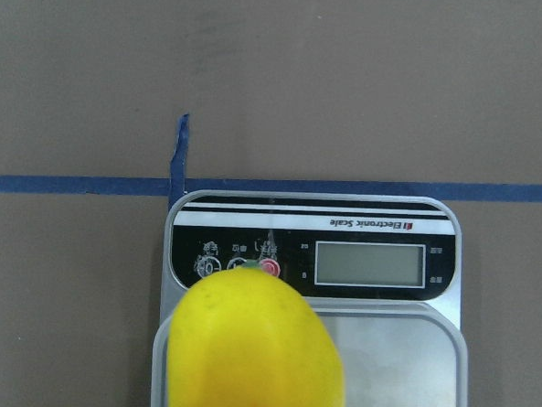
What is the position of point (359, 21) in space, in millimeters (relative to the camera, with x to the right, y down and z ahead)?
(50, -102, 237)

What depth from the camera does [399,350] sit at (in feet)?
0.637

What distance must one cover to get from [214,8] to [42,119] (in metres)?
0.113

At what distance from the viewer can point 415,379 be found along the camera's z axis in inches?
7.61

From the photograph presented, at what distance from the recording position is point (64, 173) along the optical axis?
234 millimetres

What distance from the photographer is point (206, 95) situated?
23.6 cm

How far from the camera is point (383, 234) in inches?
8.21

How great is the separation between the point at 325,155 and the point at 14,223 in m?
0.174

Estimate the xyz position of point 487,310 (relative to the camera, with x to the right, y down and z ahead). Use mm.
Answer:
(116, 58, 227)

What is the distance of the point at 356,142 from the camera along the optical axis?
23.3cm

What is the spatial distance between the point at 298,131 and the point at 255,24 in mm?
65

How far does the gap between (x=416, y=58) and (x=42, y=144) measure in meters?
0.212

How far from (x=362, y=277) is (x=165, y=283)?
9.6 centimetres

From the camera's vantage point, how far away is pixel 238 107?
0.235 metres

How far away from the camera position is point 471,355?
8.87 inches

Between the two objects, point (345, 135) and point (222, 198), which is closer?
point (222, 198)

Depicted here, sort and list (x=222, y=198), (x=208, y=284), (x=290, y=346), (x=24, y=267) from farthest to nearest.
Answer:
(x=24, y=267)
(x=222, y=198)
(x=208, y=284)
(x=290, y=346)

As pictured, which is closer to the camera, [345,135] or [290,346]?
[290,346]

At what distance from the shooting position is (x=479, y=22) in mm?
236

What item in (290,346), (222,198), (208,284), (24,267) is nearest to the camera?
(290,346)

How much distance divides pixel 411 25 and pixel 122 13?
0.532ft

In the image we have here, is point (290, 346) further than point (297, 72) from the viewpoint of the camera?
No

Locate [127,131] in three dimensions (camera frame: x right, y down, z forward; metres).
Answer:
(-0.079, -0.040, 0.235)
